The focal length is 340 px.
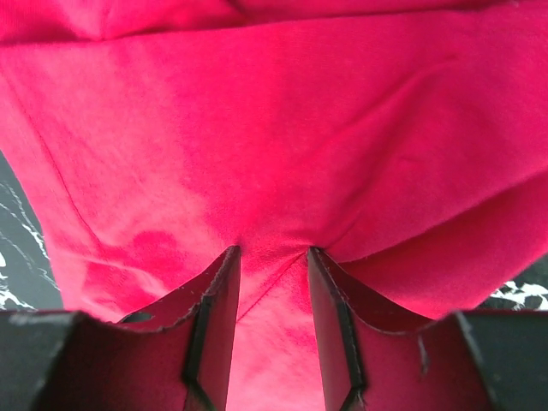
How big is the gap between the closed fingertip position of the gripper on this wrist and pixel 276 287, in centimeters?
1.9

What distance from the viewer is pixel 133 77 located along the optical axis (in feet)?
0.424

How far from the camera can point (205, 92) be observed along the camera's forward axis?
0.125 metres

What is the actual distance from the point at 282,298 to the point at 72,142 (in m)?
0.120

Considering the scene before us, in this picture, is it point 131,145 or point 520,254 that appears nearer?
point 520,254

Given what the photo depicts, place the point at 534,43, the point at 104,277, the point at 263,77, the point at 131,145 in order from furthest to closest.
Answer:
the point at 104,277 → the point at 131,145 → the point at 263,77 → the point at 534,43

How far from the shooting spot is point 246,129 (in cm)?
12.7

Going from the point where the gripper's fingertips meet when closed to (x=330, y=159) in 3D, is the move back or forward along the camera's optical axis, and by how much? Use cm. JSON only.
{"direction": "back", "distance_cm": 2.8}

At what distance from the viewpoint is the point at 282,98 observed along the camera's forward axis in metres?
0.117

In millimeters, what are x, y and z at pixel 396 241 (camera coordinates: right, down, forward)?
(46, 13, 130)

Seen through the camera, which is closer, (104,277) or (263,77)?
(263,77)

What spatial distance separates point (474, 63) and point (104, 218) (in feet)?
0.545

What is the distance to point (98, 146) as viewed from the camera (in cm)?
14.8

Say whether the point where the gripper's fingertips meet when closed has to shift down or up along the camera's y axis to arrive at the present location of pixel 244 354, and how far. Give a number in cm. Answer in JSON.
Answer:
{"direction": "down", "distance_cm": 6.2}

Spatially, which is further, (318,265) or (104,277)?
(104,277)

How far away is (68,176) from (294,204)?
111 mm

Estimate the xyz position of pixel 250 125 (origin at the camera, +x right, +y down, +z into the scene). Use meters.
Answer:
(-0.010, -0.031, 0.126)

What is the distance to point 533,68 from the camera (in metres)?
0.093

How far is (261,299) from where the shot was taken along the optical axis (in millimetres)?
163

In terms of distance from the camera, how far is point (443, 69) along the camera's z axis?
0.101m

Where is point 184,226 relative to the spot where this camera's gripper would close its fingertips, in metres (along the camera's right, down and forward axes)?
(-0.041, -0.011, 0.005)

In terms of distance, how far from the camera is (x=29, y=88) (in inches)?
5.61

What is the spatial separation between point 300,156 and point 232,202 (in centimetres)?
3.7

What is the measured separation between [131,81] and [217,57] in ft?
0.125

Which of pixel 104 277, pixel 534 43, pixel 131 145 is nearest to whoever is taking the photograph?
pixel 534 43

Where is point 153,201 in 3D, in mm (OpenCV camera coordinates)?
(-56, -3, 152)

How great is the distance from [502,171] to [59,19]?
6.61 inches
